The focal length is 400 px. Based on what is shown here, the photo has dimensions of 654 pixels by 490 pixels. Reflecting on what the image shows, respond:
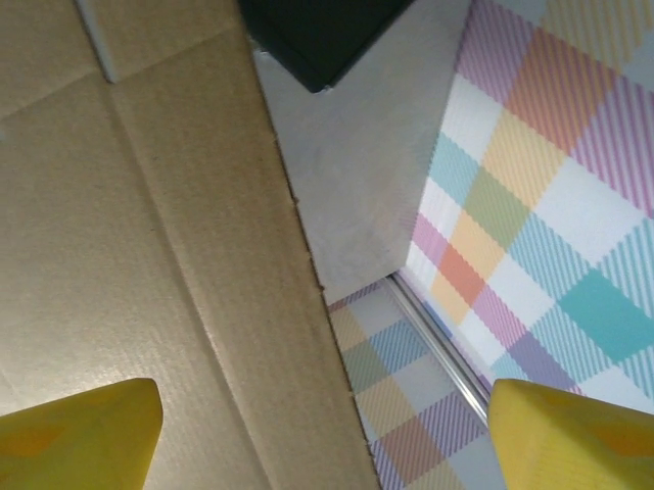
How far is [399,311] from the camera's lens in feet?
2.909

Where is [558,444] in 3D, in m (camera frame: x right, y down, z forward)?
(0.040, 0.034, 0.068)

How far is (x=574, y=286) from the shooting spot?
454mm

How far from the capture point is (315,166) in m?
0.476

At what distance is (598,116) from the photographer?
347 mm

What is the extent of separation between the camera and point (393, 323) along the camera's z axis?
0.872 m

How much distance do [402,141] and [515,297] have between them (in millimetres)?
272

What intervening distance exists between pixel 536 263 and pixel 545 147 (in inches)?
6.10

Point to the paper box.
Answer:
(154, 256)

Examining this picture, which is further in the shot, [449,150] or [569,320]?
[449,150]

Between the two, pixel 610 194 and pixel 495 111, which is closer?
pixel 610 194

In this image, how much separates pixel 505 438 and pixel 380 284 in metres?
0.836

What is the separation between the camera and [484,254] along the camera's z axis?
58.3 cm

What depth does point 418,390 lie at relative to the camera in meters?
0.796

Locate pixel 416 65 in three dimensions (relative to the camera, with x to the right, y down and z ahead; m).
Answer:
(0.103, -0.196, 0.433)

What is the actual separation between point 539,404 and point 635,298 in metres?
0.417

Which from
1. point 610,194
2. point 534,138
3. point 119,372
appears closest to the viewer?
point 119,372

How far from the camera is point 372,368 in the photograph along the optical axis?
0.823 metres
